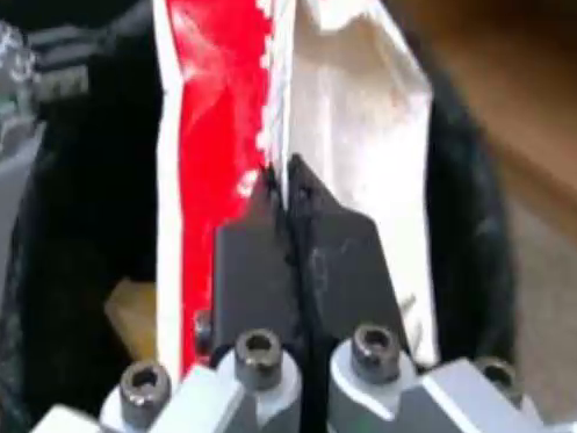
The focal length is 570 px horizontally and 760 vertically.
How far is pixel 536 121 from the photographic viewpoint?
76.0 cm

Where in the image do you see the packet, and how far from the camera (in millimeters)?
[274,103], 142 millimeters

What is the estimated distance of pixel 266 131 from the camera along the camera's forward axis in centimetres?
14.4

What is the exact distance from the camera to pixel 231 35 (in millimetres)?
148

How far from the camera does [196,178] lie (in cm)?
14.0

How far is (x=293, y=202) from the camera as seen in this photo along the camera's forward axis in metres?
0.130

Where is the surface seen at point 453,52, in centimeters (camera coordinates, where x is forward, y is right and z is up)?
(88.8, 24.7, 18.7)

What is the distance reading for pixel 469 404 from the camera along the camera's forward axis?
0.262 feet

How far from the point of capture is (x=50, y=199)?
12.35 inches

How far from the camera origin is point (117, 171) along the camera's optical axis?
33.8cm

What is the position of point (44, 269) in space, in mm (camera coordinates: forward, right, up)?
(318, -143, -24)

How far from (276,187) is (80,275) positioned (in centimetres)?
24.5

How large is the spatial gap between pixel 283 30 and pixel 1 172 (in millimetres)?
600
